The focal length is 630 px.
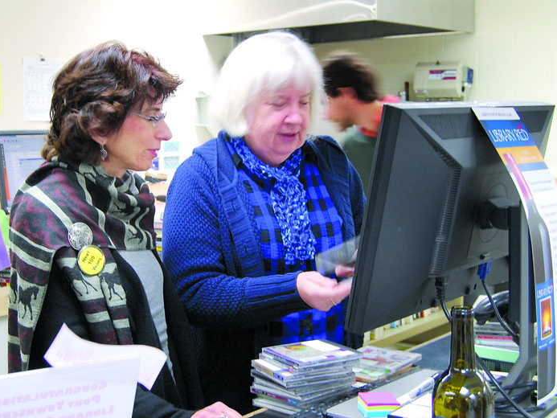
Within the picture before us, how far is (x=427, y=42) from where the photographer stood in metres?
3.74

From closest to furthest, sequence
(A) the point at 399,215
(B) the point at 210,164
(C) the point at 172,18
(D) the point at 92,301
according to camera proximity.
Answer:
(A) the point at 399,215 → (D) the point at 92,301 → (B) the point at 210,164 → (C) the point at 172,18

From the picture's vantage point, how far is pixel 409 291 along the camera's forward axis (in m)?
1.00

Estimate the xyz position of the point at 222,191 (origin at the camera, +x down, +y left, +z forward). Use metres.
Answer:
(-0.04, 0.13, 1.42)

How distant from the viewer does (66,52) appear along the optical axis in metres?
3.62

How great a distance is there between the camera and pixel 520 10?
134 inches

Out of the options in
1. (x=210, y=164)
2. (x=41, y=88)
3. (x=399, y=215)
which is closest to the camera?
(x=399, y=215)

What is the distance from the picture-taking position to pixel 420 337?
334cm

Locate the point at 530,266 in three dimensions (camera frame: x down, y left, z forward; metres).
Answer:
(0.09, -0.41, 1.05)

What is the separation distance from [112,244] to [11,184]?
53.8 inches

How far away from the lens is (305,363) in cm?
115

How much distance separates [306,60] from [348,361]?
2.36 ft

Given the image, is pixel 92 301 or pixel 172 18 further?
pixel 172 18

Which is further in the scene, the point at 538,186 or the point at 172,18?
the point at 172,18

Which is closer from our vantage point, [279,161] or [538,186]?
[538,186]

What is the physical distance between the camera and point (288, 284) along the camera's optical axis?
129cm

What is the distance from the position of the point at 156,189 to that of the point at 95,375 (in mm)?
2911

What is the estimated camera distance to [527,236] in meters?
1.05

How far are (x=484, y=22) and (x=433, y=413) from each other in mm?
3131

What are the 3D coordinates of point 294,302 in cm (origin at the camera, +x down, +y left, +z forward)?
(19, -3, 129)

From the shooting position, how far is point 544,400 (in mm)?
1026

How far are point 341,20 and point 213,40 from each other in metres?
1.30

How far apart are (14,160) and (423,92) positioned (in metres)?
2.31
